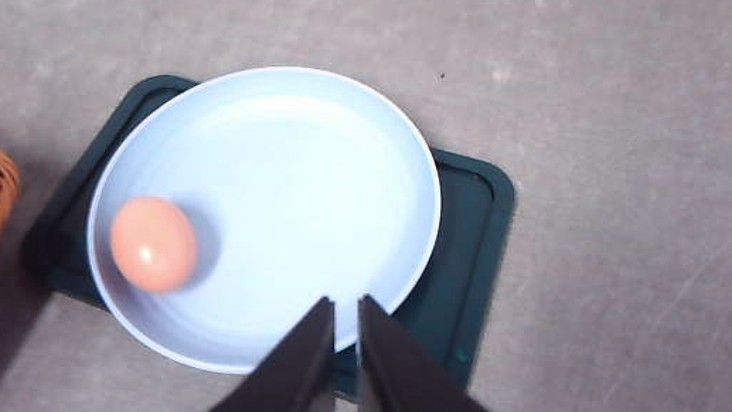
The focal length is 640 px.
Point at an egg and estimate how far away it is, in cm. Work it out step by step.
Pixel: (153, 239)
Edge pixels: (152, 197), (152, 290)
Apparent size = 290 - 197 = 93 px
Physical size ~ 5.0 cm
Depth = focal length * physical size / apparent size = 640 * 5.0 / 93 = 34.4 cm
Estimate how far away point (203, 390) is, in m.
0.336
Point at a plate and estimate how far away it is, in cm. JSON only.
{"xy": [300, 177], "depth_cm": 39.7}
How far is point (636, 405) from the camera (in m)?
0.328
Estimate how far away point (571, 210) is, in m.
0.392
